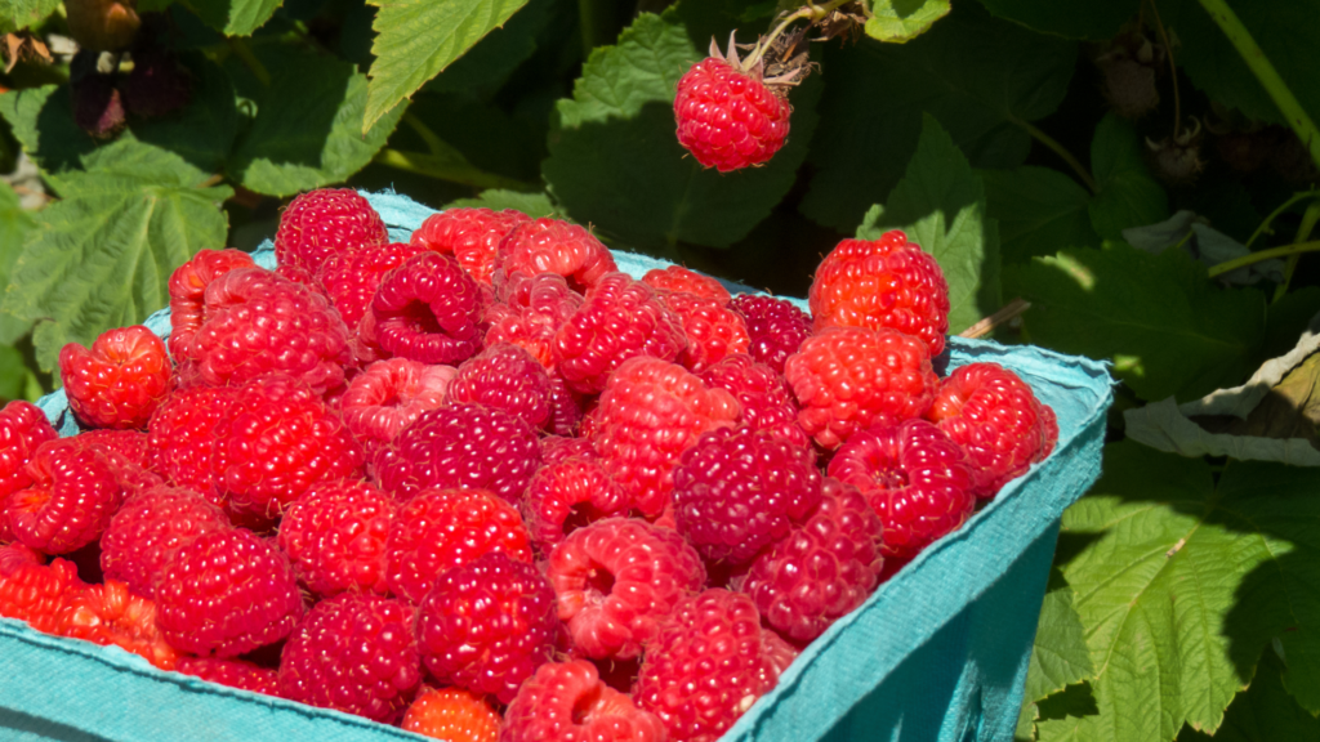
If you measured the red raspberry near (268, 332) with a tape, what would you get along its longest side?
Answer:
Around 2.1 cm long.
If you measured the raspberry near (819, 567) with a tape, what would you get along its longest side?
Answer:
Around 1.9 cm long.
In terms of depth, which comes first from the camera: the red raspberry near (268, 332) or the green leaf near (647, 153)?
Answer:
The red raspberry sits closer.
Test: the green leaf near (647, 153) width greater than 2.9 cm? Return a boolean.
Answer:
True
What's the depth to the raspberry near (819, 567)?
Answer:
Around 18.8 cm.
